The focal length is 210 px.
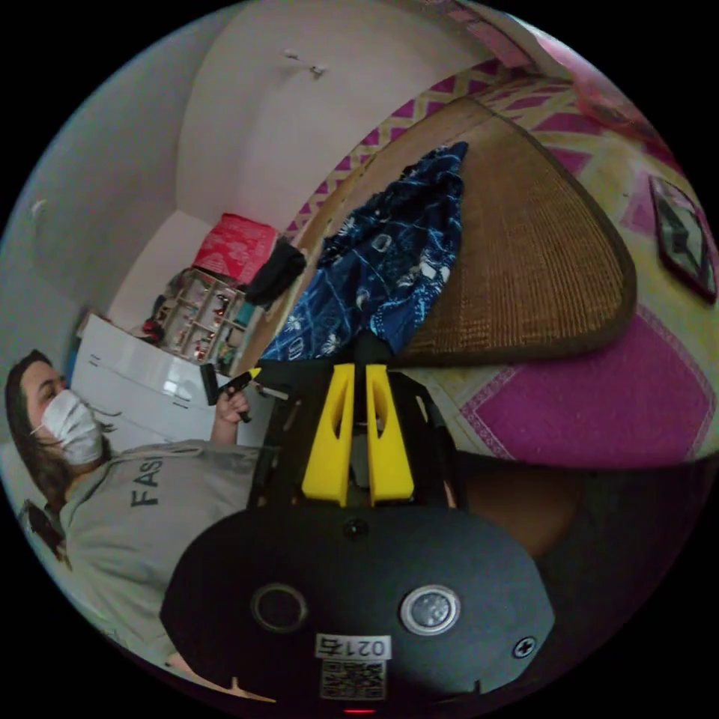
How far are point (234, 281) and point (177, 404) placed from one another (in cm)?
186.1

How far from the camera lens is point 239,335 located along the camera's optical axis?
278.8 cm

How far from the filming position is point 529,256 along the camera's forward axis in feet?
0.57

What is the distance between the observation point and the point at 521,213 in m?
0.18

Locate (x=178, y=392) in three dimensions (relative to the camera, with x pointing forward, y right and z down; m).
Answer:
(2.028, -2.276, 0.327)

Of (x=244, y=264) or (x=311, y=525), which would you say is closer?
(x=311, y=525)

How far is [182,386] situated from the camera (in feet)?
6.78

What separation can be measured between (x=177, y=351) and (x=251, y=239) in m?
1.98

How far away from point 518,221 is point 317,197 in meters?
2.67

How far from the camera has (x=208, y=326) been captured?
8.762 feet

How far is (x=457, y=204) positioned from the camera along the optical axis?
0.27 m

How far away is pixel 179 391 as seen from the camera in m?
2.04

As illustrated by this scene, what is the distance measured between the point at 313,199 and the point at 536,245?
276.1cm

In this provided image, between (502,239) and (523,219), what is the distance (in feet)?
0.14

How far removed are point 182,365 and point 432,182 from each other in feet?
9.86

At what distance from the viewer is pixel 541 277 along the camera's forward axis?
0.16 meters

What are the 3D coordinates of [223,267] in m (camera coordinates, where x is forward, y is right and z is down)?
(2.434, -1.965, -1.393)

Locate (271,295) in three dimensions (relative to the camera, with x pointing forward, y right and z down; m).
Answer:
(1.016, -0.476, -0.367)

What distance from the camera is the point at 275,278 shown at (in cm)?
93.0
